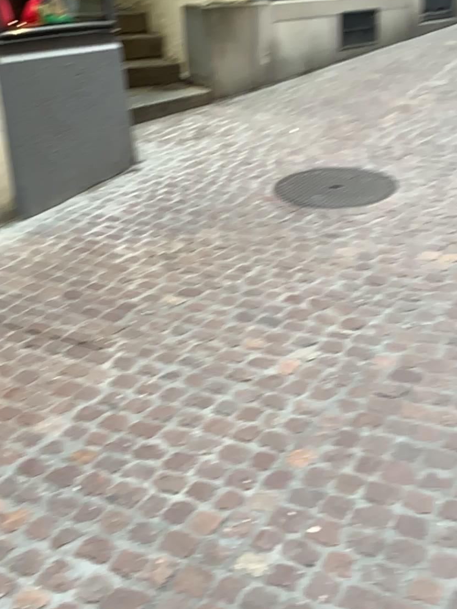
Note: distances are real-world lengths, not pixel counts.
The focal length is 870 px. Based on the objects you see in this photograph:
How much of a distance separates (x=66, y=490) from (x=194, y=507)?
1.32 feet

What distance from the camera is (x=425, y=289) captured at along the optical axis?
12.1ft

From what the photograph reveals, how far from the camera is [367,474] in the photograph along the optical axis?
8.37 ft

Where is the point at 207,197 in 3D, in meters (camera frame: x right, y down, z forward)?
(-0.12, -0.60, 4.97)

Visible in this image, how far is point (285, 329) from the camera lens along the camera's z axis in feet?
11.3

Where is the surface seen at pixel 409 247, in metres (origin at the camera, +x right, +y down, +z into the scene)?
(0.86, -0.27, 4.12)

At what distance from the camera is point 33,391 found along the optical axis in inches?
125

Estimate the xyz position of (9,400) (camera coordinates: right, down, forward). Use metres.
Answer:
(-0.77, 0.34, 3.13)

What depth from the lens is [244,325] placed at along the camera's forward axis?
351 centimetres

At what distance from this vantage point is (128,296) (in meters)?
3.86

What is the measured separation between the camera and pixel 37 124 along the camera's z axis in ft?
16.1

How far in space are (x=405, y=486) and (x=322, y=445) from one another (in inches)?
13.0

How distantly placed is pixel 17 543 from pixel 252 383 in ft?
3.34

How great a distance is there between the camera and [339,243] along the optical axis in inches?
167

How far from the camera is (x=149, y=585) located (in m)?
2.22
